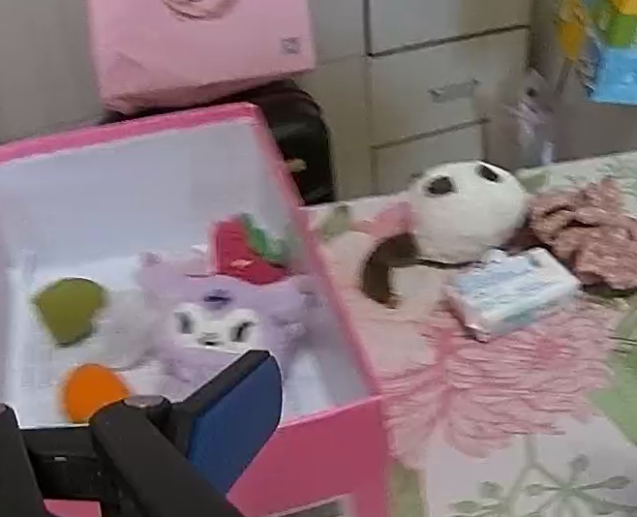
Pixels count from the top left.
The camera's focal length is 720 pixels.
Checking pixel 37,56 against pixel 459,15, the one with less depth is pixel 37,56.
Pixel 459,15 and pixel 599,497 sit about 1.071 metres from each other.
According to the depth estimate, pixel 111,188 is 0.490 metres from the camera.
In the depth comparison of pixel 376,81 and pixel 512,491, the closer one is pixel 512,491.
